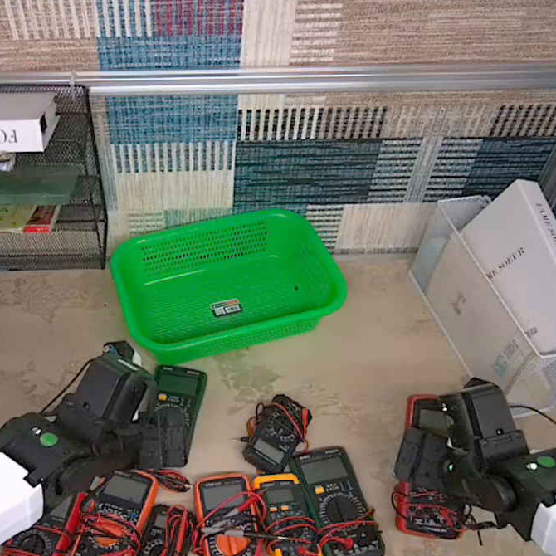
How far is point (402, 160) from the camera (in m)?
1.118
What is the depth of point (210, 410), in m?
1.032
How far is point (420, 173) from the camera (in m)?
1.133
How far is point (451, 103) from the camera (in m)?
1.024
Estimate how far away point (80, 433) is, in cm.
60.2
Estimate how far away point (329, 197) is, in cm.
117.3
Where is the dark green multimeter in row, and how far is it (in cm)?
(350, 533), 86.2 cm
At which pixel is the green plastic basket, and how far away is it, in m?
(195, 291), 1.182 m
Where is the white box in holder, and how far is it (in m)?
(522, 252), 0.957 m
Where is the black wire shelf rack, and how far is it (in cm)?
(83, 231), 103.6 cm
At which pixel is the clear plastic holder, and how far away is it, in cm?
(508, 285), 98.2 cm
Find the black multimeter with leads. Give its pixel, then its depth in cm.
(162, 553), 83.3 cm
